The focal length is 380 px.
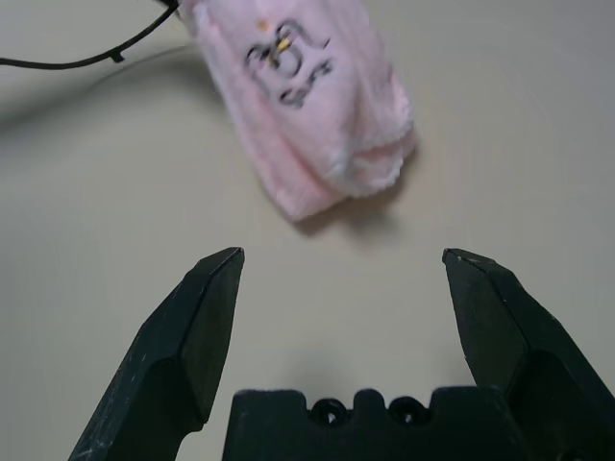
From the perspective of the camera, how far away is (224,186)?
0.261 meters

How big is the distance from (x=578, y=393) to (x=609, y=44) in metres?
0.537

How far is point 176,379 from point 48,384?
0.139 m

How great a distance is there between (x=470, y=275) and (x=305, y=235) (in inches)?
5.37

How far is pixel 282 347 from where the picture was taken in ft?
0.623

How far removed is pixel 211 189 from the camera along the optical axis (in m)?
0.260

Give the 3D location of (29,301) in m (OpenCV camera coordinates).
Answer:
(-0.149, 0.038, 0.203)

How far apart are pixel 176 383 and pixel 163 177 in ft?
0.695

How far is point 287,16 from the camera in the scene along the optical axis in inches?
8.01

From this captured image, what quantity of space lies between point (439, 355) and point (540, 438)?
11.8 cm

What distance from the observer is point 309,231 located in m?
0.236

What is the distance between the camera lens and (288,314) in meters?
0.201

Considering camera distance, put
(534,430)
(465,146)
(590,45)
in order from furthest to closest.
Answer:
(590,45) > (465,146) > (534,430)

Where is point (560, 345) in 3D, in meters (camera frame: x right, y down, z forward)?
(0.052, 0.023, 0.075)

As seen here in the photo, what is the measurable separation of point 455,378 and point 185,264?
15.7cm

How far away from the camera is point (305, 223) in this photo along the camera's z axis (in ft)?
0.791

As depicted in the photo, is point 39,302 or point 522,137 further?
point 522,137

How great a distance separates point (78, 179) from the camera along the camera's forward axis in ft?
0.867

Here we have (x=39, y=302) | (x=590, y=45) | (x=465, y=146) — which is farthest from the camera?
(x=590, y=45)

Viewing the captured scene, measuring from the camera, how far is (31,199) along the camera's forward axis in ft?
0.824

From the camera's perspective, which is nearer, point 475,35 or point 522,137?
point 522,137

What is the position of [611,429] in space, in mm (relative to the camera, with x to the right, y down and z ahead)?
(51, 33, 61)

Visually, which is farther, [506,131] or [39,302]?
[506,131]
